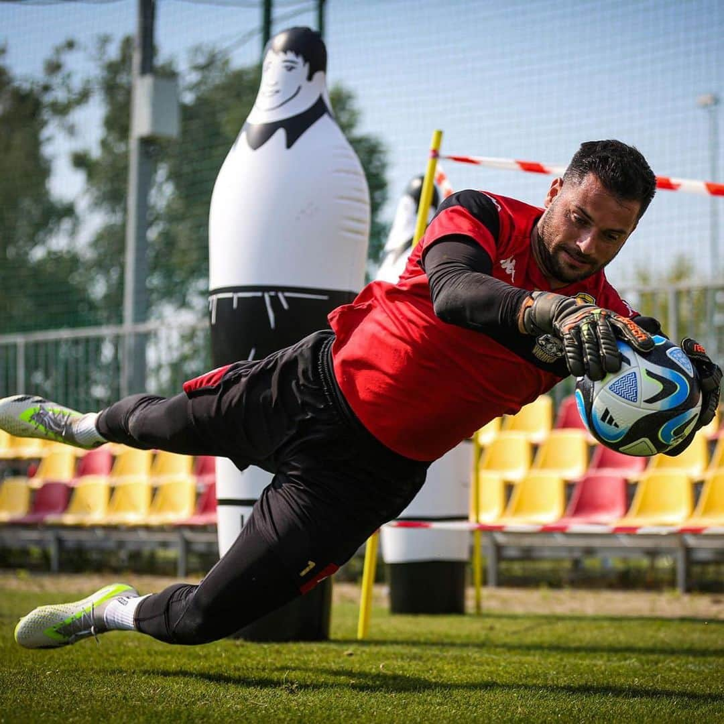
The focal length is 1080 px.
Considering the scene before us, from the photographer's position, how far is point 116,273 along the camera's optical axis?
26.3 meters

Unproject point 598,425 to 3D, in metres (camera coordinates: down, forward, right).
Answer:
(0.17, 2.83, 0.62)

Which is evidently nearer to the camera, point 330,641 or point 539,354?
point 539,354

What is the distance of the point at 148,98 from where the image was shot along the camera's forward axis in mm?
13312

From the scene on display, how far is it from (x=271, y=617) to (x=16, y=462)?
351 inches

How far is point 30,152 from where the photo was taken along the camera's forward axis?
97.0ft

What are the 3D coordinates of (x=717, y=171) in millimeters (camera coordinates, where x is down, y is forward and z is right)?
(-2053, 11656, 3828)

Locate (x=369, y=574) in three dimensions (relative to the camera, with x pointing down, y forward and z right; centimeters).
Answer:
(111, 563, 4)

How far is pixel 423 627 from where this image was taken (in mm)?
6160

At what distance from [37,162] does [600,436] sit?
28.8 metres

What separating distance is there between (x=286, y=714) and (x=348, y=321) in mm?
1222

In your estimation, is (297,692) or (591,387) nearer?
(591,387)

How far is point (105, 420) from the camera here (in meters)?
3.93

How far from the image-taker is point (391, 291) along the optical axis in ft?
11.1

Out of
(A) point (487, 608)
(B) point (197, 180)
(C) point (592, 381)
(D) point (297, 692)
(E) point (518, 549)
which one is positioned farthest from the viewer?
(B) point (197, 180)

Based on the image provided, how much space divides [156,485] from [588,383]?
911 centimetres

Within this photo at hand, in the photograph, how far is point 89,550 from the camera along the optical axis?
1227 cm

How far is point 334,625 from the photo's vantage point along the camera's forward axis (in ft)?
20.8

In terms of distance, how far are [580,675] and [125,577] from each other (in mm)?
7295

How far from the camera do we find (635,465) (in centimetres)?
901

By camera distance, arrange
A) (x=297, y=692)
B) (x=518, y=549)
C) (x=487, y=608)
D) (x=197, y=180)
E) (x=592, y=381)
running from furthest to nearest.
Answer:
(x=197, y=180) > (x=518, y=549) > (x=487, y=608) > (x=297, y=692) > (x=592, y=381)

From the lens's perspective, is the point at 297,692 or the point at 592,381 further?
the point at 297,692

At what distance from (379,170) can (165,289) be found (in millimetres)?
6494
